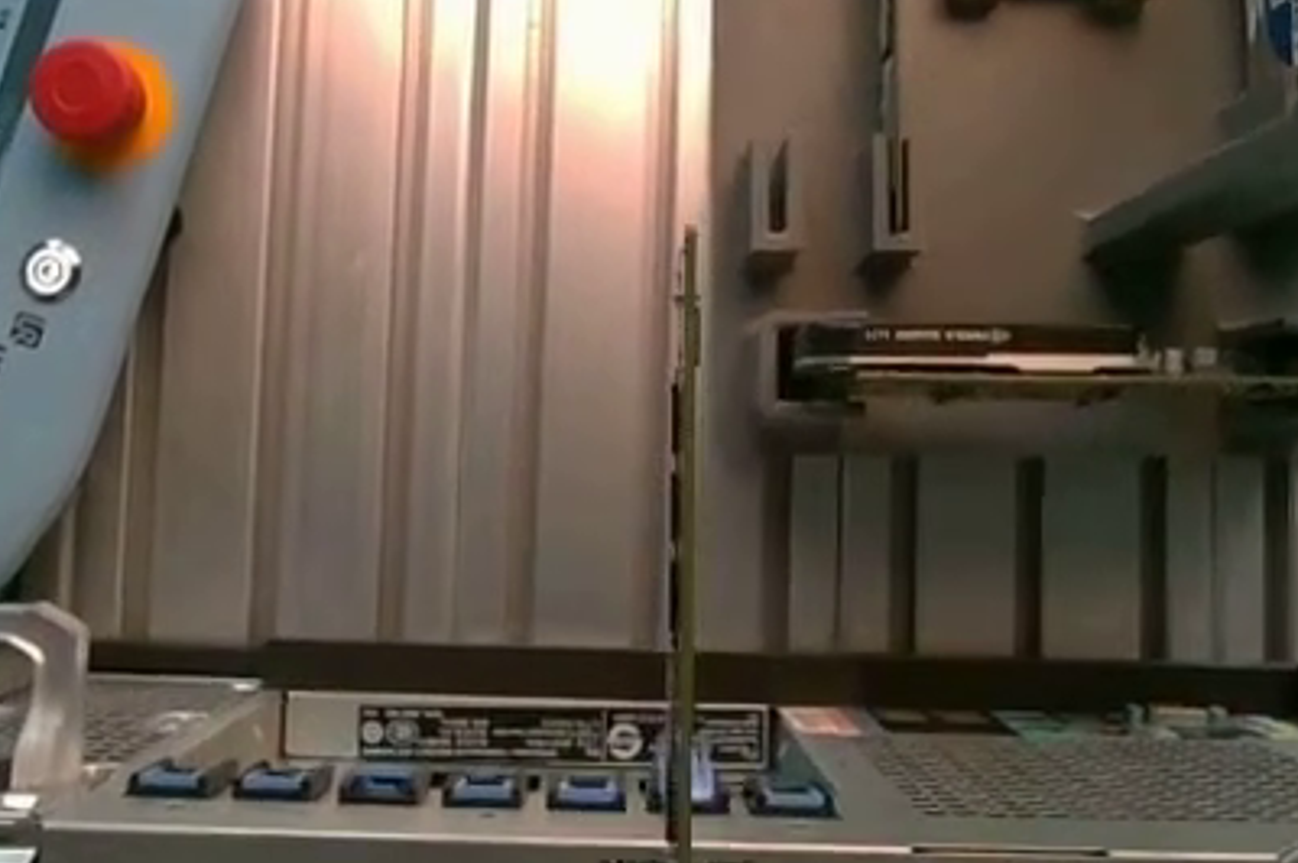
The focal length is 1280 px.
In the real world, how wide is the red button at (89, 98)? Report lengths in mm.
About 30mm.
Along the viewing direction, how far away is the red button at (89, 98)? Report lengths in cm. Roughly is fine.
About 35cm.
